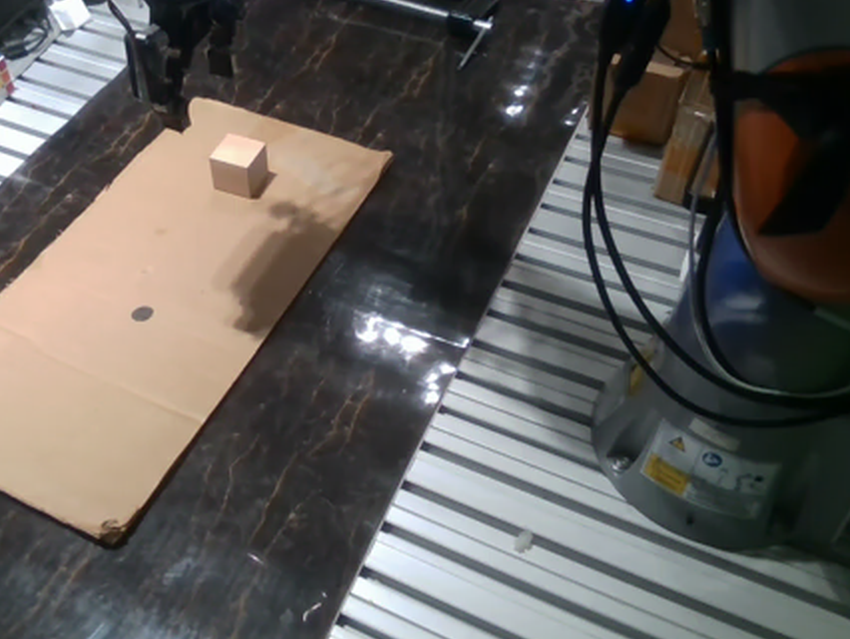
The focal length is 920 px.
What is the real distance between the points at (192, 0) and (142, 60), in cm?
6.2
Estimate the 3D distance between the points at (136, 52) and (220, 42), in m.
0.12
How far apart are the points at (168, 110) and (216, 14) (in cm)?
9.1
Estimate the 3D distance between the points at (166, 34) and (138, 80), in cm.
4.4
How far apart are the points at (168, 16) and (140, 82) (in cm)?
5.9
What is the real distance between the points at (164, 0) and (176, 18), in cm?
2.3
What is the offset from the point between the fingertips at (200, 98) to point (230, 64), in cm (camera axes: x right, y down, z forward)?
2.6, -3.4, 1.3
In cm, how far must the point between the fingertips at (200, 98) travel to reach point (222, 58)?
4.5
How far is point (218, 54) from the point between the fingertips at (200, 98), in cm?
4.7
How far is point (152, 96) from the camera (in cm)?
74.9
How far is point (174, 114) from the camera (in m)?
0.79
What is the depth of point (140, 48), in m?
0.72
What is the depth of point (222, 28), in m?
0.80
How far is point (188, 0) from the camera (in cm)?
72.0
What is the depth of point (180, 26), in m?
0.75
